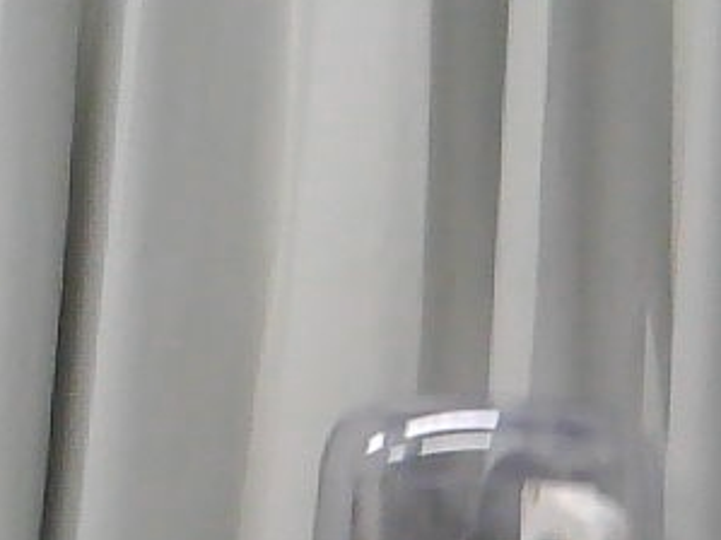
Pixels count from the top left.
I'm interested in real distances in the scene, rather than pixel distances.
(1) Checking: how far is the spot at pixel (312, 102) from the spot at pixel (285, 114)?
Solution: approximately 2.5 cm
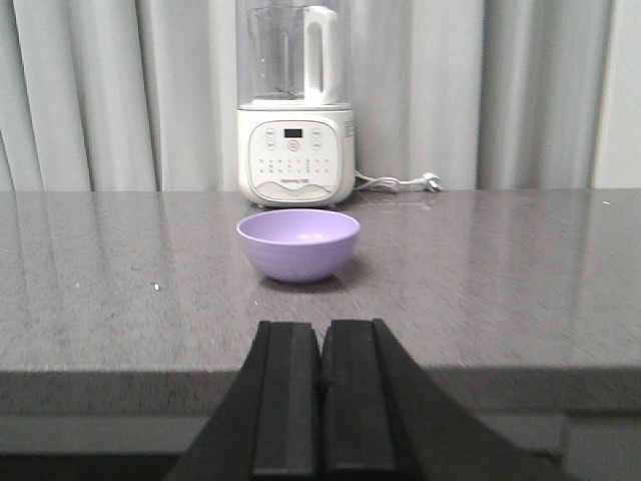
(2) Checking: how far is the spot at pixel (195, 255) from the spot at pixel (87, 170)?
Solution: approximately 51.5 cm
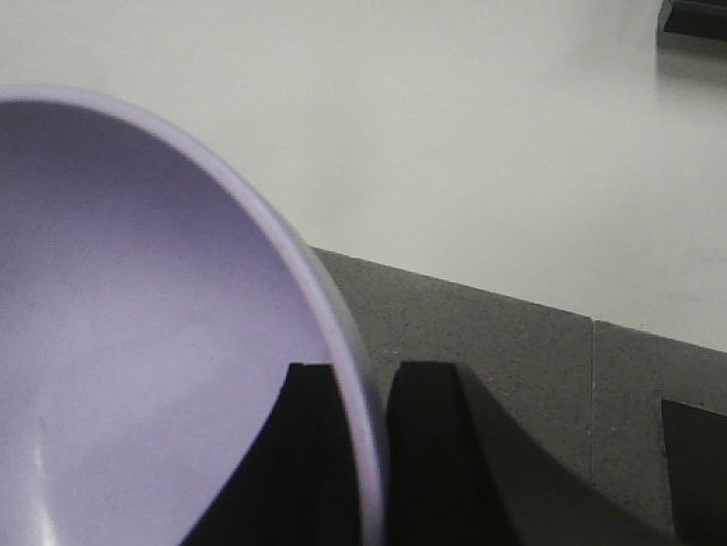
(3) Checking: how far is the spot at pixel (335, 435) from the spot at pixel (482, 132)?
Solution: approximately 56.3 cm
